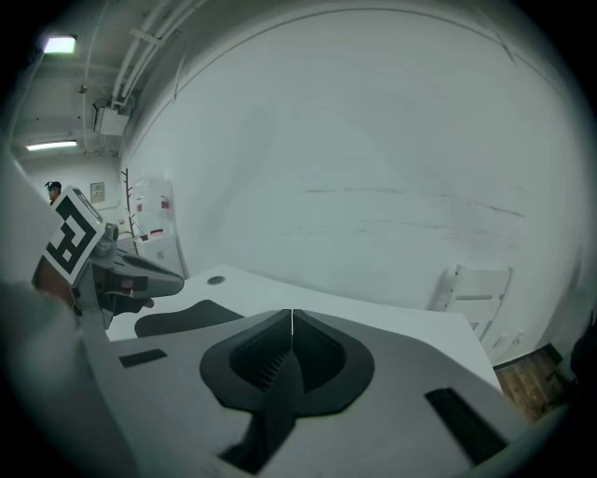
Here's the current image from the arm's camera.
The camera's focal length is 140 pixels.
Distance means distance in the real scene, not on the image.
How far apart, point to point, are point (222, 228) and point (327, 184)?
The distance is about 57.8cm.
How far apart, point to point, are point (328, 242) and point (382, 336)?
The distance is about 46.6cm.
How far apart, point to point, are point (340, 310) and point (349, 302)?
The distance is about 4.5cm.
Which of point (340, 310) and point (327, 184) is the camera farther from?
Point (327, 184), it's more distant.
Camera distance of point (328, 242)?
Somewhere near 52.0cm.
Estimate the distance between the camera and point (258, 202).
59.0cm from the camera.
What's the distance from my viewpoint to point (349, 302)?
Maybe 36.0cm.
